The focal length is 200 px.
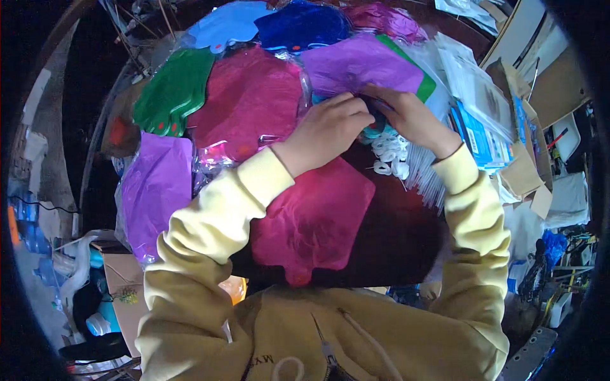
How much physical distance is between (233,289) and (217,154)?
663 millimetres

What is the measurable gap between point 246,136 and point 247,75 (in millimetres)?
156

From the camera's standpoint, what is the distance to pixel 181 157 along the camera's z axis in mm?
299

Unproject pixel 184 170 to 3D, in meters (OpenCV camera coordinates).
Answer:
(-0.218, -0.031, 0.297)

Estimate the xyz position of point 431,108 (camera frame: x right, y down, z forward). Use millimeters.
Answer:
(243, -156, 299)

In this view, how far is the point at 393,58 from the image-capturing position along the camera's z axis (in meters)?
0.30

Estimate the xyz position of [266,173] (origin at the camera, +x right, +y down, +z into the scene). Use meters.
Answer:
(-0.046, -0.016, 0.219)

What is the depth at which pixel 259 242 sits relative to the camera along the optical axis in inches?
12.68

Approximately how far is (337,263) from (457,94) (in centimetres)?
39.8

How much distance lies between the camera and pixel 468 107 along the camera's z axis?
0.853 ft

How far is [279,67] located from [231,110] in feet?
0.45

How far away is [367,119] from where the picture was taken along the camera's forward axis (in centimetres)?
24.6

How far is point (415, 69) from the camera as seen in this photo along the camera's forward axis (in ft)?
0.97

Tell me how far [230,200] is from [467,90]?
471mm

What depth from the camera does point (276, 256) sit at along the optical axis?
0.32m

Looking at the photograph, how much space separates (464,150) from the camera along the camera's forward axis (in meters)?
0.19

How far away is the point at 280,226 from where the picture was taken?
324 millimetres
